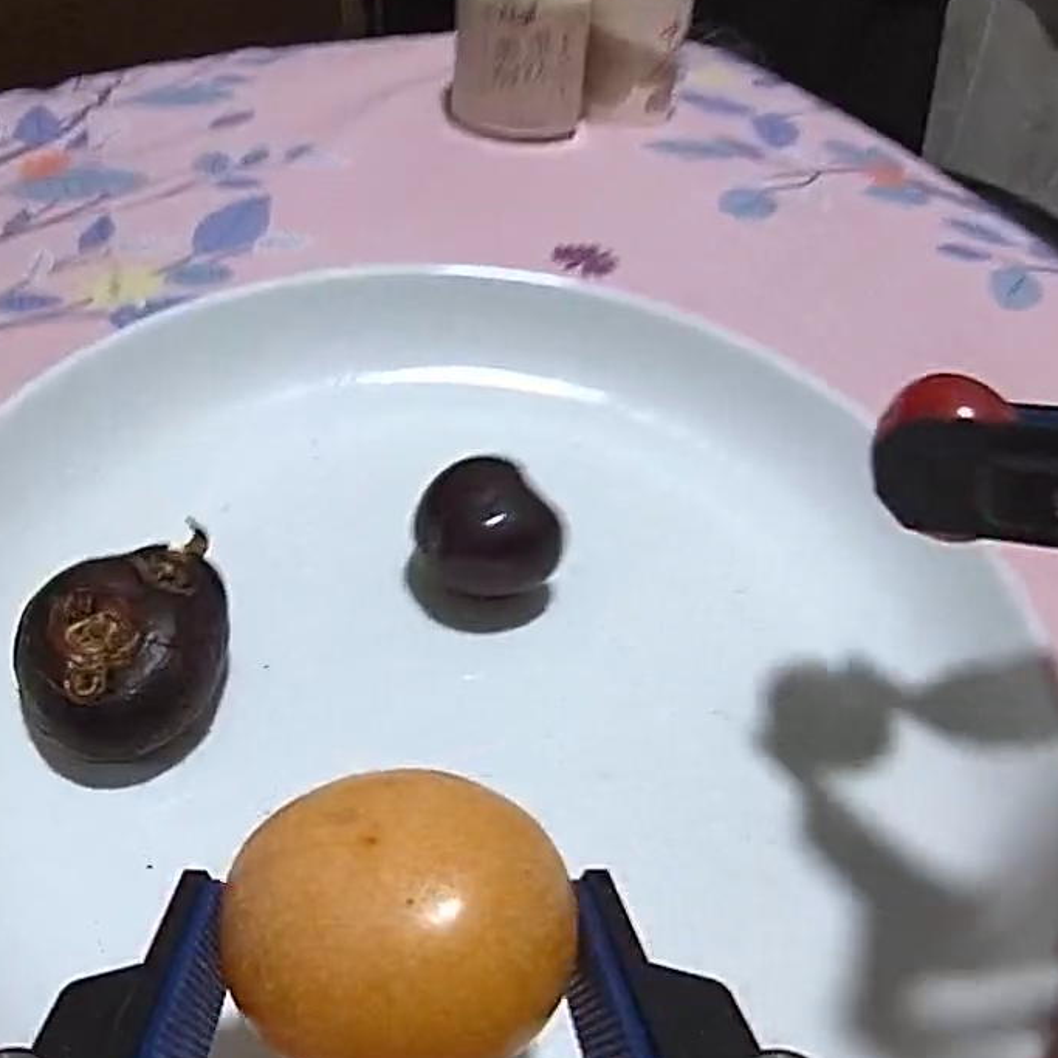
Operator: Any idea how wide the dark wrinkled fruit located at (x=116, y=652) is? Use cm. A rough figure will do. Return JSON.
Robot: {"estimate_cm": 4}
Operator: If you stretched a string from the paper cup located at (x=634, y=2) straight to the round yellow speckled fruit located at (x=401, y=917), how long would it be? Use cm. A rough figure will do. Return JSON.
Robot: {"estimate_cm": 47}
